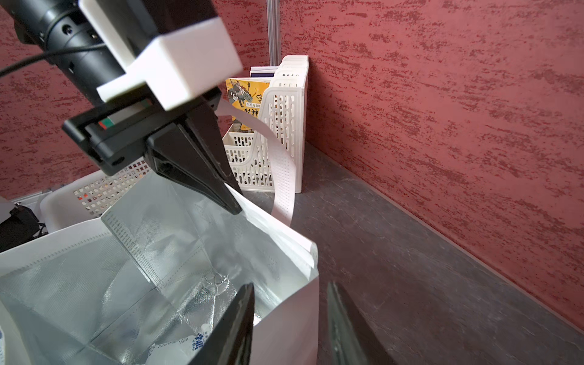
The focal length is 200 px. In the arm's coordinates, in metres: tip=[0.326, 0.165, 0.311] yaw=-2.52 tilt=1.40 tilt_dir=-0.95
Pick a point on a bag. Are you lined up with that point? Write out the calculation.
Bag: at (118, 285)
Where the gripper would land, going straight down: below the picture
Gap right in the picture ≈ -0.212 m
Gap up in the picture ≈ 0.084 m
Picture right, in the arm's axes = (cos(yaw), sin(yaw)) = (cos(-2.52), sin(-2.52)) = (-0.813, -0.582)
Picture up, in the arm's axes = (-sin(yaw), cos(yaw)) = (0.582, -0.813)
Move = gap right * picture right + gap up * picture up = -0.212 * (-0.813, -0.582) + 0.084 * (0.582, -0.813) = (0.221, 0.055) m
Target = tip + move = (0.326, 0.165) + (0.221, 0.055) = (0.547, 0.220) m
Distance to move = sqrt(0.221^2 + 0.055^2) = 0.228 m
Lined up (within 0.02 m)? 0.228 >= 0.02, so no
